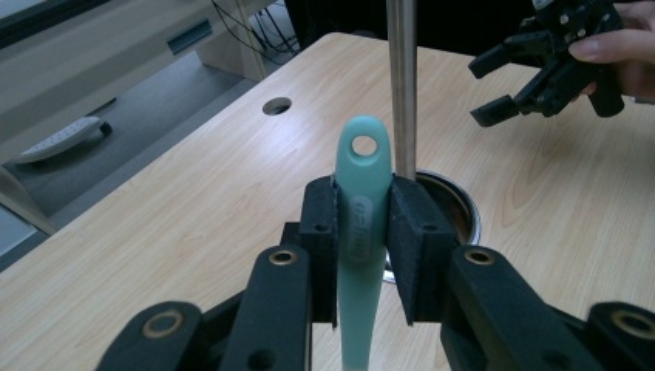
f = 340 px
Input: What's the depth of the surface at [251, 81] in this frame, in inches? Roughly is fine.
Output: 74 in
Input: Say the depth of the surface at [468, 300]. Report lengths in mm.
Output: 63 mm
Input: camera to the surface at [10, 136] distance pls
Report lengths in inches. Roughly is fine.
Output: 44 in
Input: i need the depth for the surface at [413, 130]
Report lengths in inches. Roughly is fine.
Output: 10 in
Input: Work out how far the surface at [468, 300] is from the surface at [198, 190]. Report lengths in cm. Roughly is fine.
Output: 44 cm
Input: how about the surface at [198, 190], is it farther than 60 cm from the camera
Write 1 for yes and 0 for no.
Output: 0
